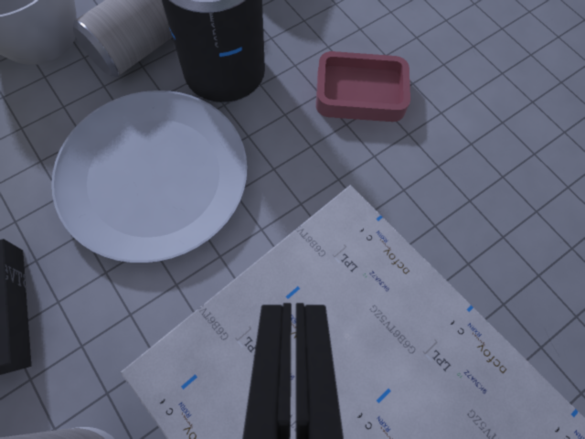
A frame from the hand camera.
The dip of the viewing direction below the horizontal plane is 68°.
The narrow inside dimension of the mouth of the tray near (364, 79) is 4.6 centimeters.
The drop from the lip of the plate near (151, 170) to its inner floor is 1.0 centimeters.
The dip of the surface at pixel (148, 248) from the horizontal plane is 21°.
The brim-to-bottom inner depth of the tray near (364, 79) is 1.2 centimeters.
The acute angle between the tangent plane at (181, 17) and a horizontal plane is 90°.
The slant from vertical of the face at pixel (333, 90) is 90°.
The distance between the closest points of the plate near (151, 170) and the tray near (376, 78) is 7.5 centimeters.
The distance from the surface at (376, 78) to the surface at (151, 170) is 21.5 centimeters.
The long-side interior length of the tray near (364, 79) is 6.8 centimeters.
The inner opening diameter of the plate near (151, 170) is 15.1 centimeters.
